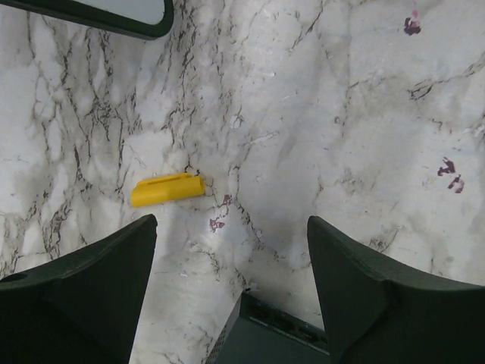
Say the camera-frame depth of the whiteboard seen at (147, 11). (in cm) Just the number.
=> 12.9
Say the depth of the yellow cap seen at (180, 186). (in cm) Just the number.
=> 16.8
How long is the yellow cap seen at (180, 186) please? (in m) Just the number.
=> 0.042
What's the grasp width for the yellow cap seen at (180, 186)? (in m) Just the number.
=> 0.014
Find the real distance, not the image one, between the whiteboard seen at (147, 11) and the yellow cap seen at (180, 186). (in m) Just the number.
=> 0.086
